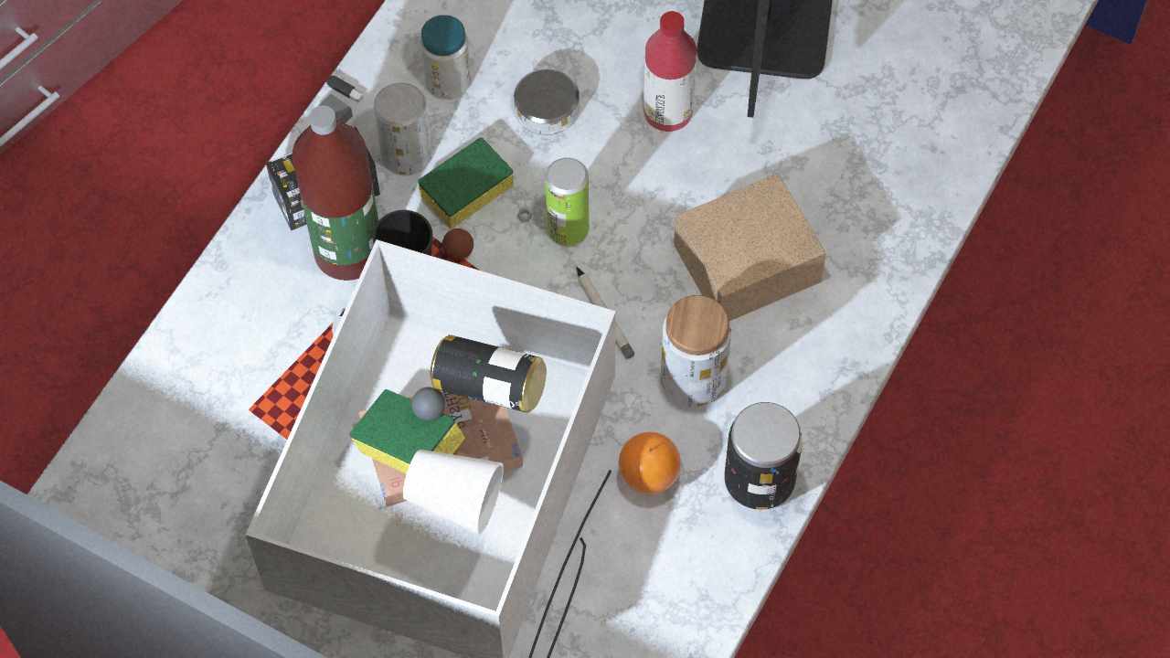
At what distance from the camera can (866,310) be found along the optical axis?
292.8cm

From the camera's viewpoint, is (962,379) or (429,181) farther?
(962,379)

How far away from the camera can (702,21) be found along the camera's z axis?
3122mm

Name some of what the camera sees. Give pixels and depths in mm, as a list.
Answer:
- bottle (335,194): 2768 mm
- ball (428,404): 2721 mm

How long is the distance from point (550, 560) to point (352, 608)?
24.3cm

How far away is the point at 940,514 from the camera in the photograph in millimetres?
3467

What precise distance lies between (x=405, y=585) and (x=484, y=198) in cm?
61.0

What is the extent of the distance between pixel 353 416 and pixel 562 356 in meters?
0.266

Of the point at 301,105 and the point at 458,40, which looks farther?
the point at 301,105

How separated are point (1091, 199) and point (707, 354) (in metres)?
1.193

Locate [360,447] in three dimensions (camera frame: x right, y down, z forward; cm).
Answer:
(-26.7, 14.1, 278.7)

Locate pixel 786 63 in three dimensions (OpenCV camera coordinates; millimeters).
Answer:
(266, -350, 3090)

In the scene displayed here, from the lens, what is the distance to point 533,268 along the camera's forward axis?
2960 millimetres

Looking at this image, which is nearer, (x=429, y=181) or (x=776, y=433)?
(x=776, y=433)

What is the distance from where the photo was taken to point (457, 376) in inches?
106.24

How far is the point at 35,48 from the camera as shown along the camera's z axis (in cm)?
365.5

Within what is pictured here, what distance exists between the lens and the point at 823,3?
10.283 ft

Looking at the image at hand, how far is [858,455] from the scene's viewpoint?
351.2 cm
